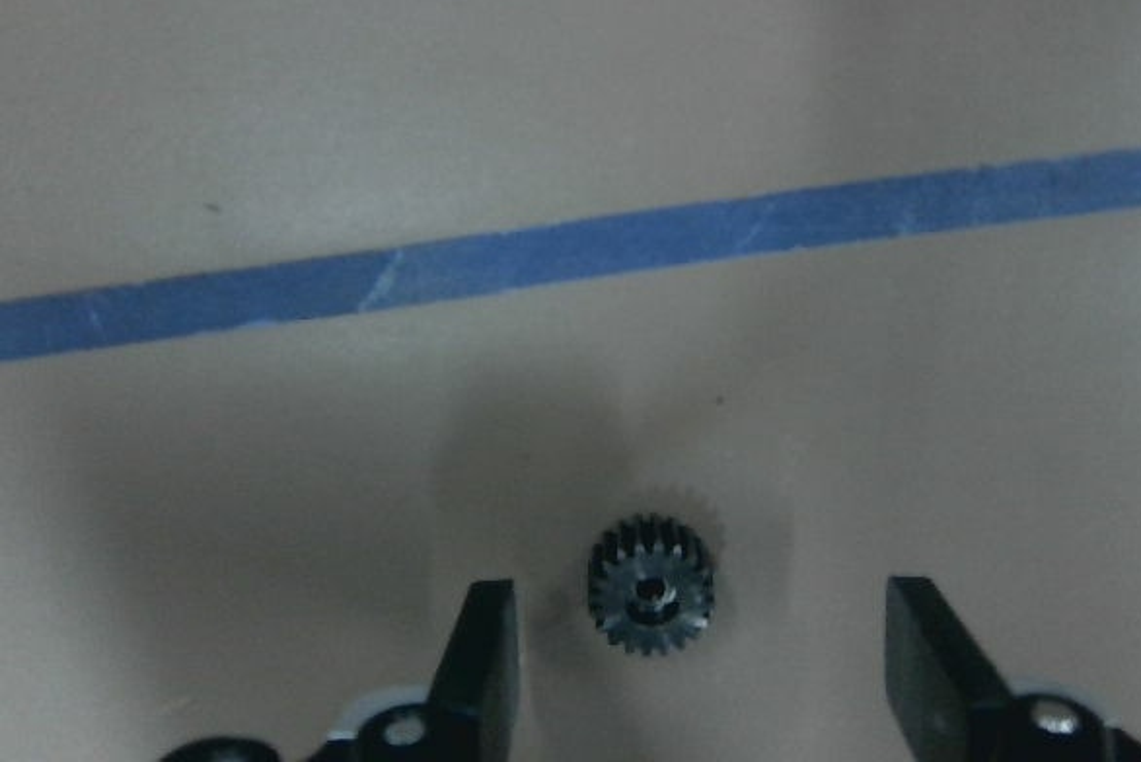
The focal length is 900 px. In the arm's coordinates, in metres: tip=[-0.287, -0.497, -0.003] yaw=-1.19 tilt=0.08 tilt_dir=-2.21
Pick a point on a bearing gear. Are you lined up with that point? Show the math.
Bearing gear: at (651, 571)
Spot straight below the gripper: (698, 622)
Error right in the image ≈ -0.008 m
Error up in the image ≈ 0.012 m
Image right, in the arm's axes = (cos(yaw), sin(yaw)) = (cos(-1.19), sin(-1.19)) = (0.372, -0.928)
Image up, in the arm's axes = (-sin(yaw), cos(yaw)) = (0.928, 0.372)
Move = error right · image right + error up · image up = -0.008 · (0.372, -0.928) + 0.012 · (0.928, 0.372) = (0.008, 0.012) m
Goal = tip + move = (-0.287, -0.497) + (0.008, 0.012) = (-0.279, -0.485) m
Length of the move = √(0.008² + 0.012²) = 0.014 m
Lined up (within 0.02 m)? 0.014 < 0.02, so yes
